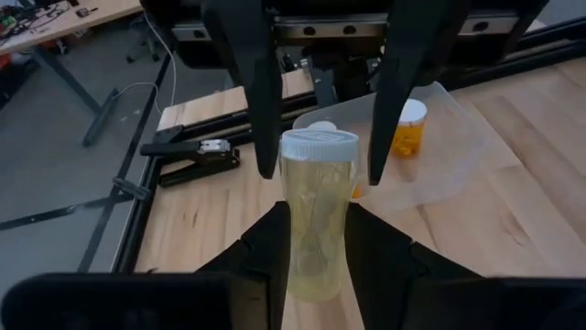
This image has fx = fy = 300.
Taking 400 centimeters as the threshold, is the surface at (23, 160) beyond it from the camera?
No.

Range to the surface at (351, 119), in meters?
Looks like 0.419 meters.

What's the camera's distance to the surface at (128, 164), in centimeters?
About 197.7 centimeters from the camera.

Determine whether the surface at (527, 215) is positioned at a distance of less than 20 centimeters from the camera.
No.

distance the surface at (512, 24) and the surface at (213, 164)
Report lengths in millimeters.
About 409 millimeters, straight-line.

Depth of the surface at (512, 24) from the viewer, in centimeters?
It's roughly 13.4 centimeters from the lens.

